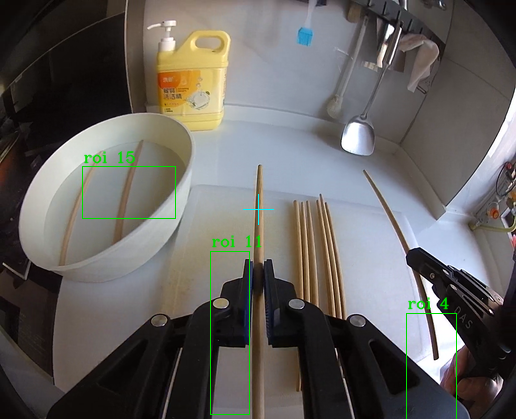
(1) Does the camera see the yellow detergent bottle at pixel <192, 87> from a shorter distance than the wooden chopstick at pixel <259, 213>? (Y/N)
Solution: N
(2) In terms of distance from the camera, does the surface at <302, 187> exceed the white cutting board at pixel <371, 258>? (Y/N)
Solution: Y
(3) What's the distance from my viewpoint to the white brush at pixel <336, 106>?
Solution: 405 millimetres
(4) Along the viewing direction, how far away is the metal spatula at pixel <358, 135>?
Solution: 395 millimetres
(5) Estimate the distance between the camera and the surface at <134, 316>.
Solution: 163 millimetres
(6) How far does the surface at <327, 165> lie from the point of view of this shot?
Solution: 378 millimetres
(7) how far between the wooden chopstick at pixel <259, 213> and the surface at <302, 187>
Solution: 176 millimetres
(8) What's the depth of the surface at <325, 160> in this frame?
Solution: 389 millimetres
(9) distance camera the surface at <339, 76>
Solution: 354 millimetres
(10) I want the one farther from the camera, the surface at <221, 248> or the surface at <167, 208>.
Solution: The surface at <221, 248>
